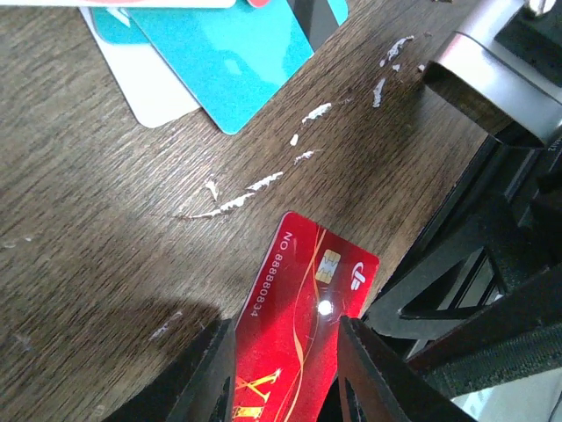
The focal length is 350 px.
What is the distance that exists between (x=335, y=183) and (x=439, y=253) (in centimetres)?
6.6

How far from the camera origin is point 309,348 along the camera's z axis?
4.75 inches

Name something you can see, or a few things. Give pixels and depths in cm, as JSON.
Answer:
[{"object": "red card", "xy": [307, 289], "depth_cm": 11.4}, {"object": "teal card", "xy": [232, 62], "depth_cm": 8.1}, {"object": "table", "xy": [105, 220], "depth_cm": 7.3}, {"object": "white card", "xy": [145, 96], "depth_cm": 7.2}]

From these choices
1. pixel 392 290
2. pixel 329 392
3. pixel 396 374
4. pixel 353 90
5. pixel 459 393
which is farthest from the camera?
pixel 392 290

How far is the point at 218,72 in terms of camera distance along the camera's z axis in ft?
0.260

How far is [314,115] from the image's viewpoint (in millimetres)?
102

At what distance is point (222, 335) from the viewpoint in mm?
82

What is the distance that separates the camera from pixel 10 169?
61 millimetres

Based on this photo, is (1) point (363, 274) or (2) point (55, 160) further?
(1) point (363, 274)

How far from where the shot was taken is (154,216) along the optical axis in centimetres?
7.9

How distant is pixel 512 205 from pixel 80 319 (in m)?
0.220

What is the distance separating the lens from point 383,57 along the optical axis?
0.115 meters

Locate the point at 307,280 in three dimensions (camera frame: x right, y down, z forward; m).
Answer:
(0.008, 0.022, 0.113)

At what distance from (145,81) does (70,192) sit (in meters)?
0.027

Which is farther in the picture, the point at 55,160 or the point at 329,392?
the point at 329,392

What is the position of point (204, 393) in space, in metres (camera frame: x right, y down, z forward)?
(-0.016, 0.035, 0.066)

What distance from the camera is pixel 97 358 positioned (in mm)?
77

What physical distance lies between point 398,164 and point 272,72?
2.62 inches
